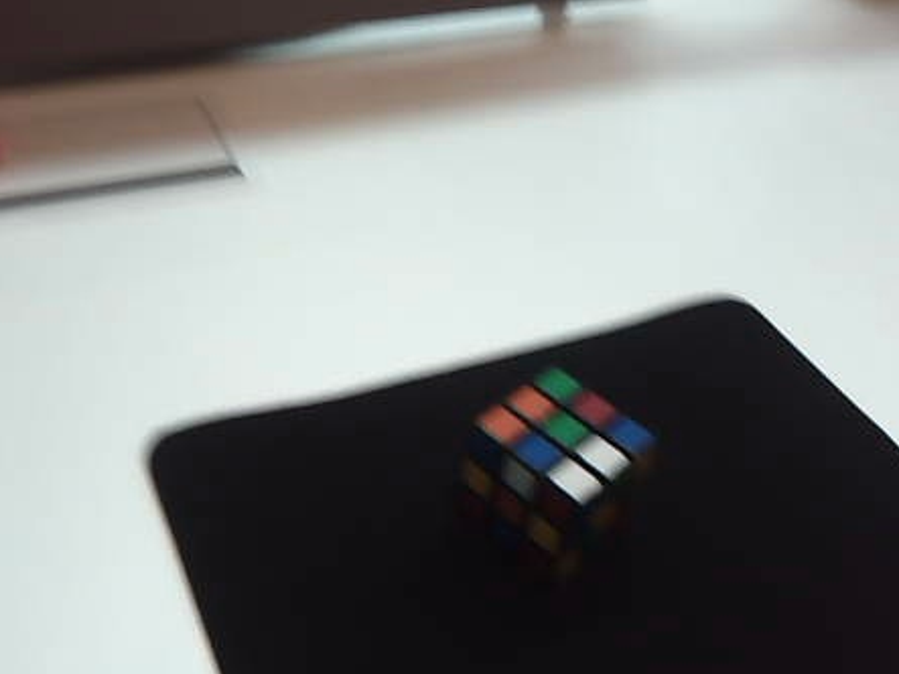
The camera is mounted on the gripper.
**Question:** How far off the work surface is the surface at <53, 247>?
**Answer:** About 0 millimetres

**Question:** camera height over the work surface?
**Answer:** About 341 millimetres

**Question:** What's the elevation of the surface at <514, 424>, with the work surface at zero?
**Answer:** About 61 millimetres

